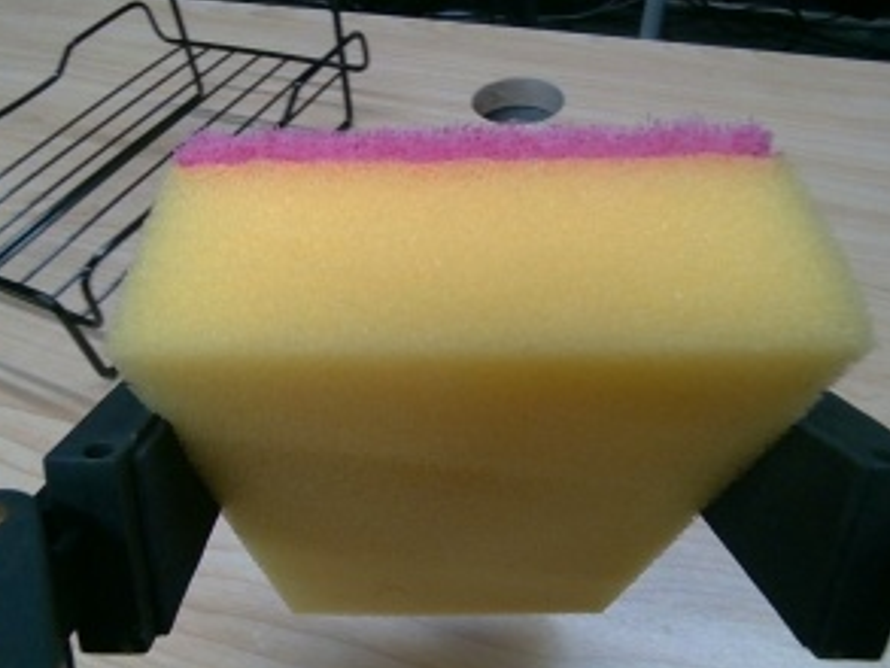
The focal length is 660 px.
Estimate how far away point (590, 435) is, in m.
0.06
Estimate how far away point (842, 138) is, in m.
0.31
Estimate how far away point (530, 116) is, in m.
0.37
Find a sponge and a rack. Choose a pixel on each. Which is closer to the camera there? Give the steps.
Sponge: at (478, 332), depth ≈ 5.3 cm
Rack: at (25, 226), depth ≈ 32.7 cm
Depths: 5.3 < 32.7
Closer to the camera: sponge
